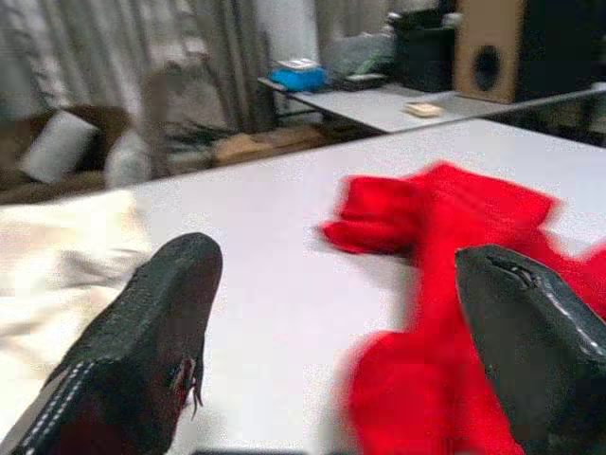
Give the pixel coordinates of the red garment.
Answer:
(444, 284)

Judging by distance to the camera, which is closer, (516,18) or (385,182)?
(385,182)

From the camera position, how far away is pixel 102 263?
40.5 cm

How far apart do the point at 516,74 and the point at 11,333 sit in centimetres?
98.5

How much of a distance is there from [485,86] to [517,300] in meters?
1.034

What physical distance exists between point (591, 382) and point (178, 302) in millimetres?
69

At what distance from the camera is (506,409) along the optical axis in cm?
7.7

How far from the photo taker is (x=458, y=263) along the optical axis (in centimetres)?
9.8

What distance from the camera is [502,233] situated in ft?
0.921

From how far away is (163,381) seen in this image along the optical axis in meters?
0.066

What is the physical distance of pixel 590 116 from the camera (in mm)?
961

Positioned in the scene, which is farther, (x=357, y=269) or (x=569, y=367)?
(x=357, y=269)

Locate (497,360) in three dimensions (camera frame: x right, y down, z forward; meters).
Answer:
(0.040, 0.028, 0.080)

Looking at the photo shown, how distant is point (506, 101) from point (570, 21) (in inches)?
7.68

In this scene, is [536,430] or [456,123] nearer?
[536,430]

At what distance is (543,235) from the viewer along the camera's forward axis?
1.011ft

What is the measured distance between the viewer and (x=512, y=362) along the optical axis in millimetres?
75

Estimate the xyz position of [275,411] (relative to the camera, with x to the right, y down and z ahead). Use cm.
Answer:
(-2.0, 11.6, 24.3)
